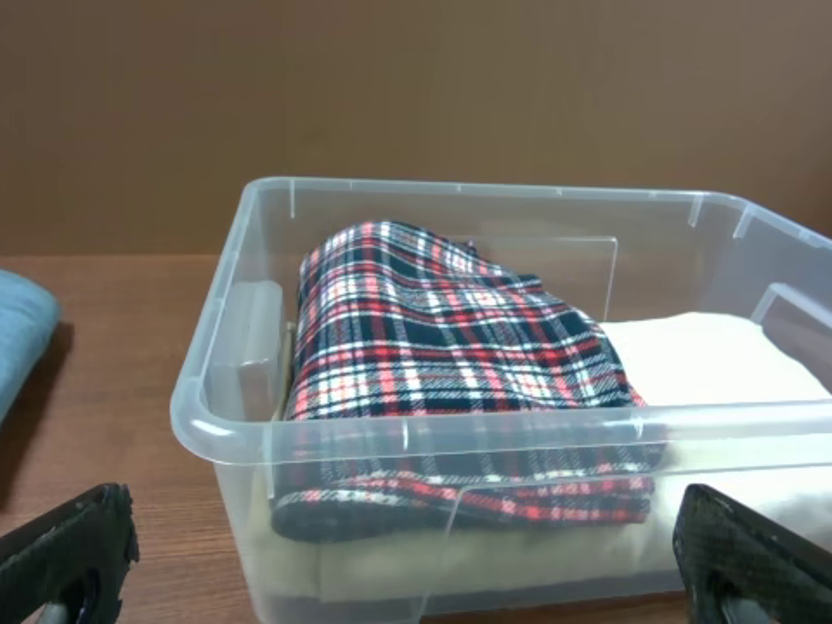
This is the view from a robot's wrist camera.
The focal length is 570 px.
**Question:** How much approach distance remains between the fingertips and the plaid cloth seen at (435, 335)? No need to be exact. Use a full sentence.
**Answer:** In the pointing direction, the distance still to close between the jaws and the plaid cloth is 18 centimetres.

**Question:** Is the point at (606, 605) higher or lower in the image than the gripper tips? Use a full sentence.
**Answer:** In the image, the point at (606, 605) appears lower than the gripper tips.

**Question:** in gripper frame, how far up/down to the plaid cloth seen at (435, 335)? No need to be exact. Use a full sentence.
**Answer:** In the gripper's frame, the vertical correction needed to align with the plaid cloth seen at (435, 335) is 6 centimetres down.

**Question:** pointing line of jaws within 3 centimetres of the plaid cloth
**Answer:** no

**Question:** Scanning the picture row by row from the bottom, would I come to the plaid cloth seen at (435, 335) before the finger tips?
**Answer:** No.

